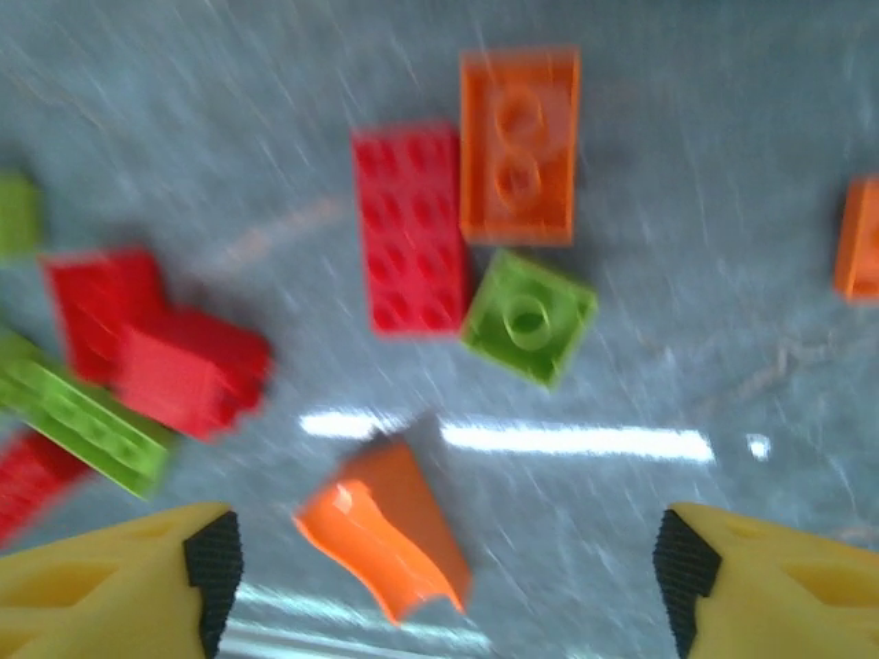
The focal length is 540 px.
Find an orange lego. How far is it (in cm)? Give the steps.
Position in the image: (519, 95)
Edges: (462, 145), (575, 146)
Span in pixels = √((575 - 462)² + (146 - 145)²) = 113 px
Real span ≈ 3.1 cm
Depth = focal length × real span / span in pixels = 540 × 3.1 / 113 = 14.8 cm
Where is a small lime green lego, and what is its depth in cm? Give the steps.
Position in the image: (529, 315)
Edges: (477, 292), (577, 341)
Span in pixels = √((577 - 477)² + (341 - 292)²) = 111 px
Real span ≈ 3.3 cm
Depth = focal length × real span / span in pixels = 540 × 3.3 / 111 = 16.1 cm
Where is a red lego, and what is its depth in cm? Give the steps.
Position in the image: (404, 164)
Edges: (403, 127), (422, 334)
Span in pixels = √((422 - 403)² + (334 - 127)²) = 208 px
Real span ≈ 6.3 cm
Depth = focal length × real span / span in pixels = 540 × 6.3 / 208 = 16.4 cm
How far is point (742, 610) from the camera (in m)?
0.068
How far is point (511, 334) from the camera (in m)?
0.163
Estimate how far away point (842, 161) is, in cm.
15.0
